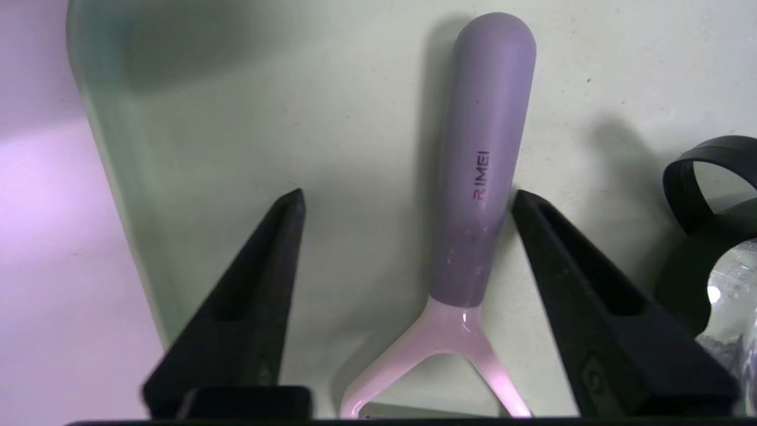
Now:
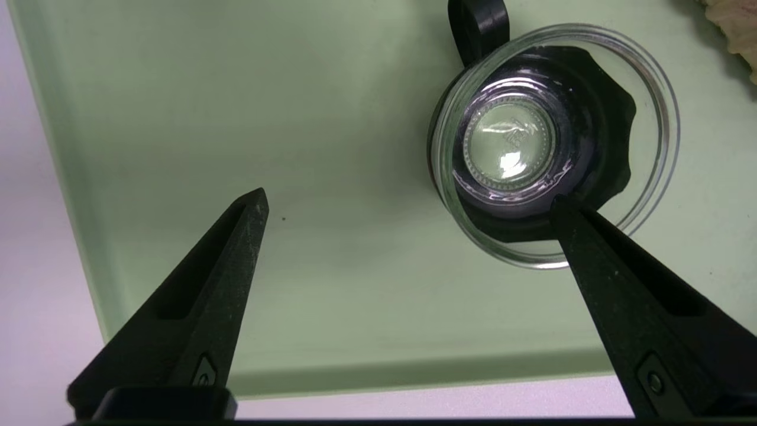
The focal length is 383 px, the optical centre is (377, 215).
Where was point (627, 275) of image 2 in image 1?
on the gripper
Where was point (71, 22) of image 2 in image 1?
[189, 237]
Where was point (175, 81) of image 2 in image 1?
[312, 283]
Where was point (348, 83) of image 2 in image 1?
[522, 254]
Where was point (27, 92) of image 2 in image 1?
[143, 319]
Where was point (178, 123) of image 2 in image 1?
[319, 330]
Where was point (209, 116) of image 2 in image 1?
[356, 317]
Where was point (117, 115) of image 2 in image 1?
hidden
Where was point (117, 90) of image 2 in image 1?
hidden
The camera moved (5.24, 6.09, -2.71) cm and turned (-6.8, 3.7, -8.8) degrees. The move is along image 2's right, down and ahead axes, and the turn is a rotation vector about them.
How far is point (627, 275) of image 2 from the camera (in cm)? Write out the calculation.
In image 1: it moves with the camera, so can't triangulate
Depth by eye ≈ 8.5 cm
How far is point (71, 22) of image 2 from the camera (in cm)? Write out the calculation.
In image 1: (189, 237)
Lens distortion: small
Corrected for the turn = (189, 237) rotated by (6.8, -3.7, 8.8) degrees = (159, 159)
Parallax in y = 159 − 22 = 137 px
Pixels from centre = 159 − 215 = -56 px
Depth = (focal length × move down − pixels from centre × move ahead) / parallax = (383 × 6.09 − (-56) × (-2.71)) / 137 = (2332.47 − 151.76) / 137 = 2180.71 / 137 = 15.9 cm
